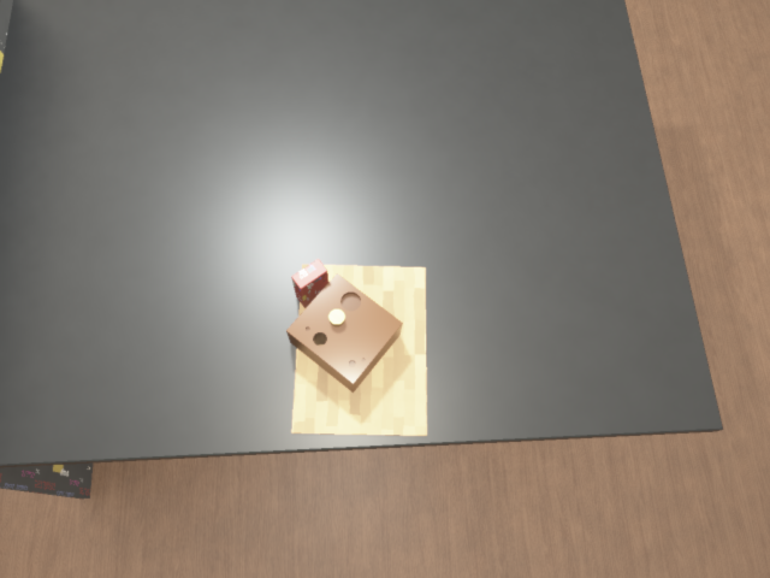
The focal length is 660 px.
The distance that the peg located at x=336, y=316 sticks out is 1.5 cm.
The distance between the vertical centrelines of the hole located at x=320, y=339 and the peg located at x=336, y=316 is 3.9 cm.
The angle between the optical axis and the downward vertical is 21°.
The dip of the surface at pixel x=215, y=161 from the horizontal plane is 0°.
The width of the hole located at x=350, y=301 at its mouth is 3.1 cm.
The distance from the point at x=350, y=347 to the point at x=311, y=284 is 11.2 cm.
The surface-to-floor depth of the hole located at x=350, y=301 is 0.9 cm.
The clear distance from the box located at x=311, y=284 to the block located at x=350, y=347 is 0.6 cm.
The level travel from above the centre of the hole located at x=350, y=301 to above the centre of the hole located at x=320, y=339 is 7.4 cm.
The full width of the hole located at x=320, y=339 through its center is 2.1 cm.
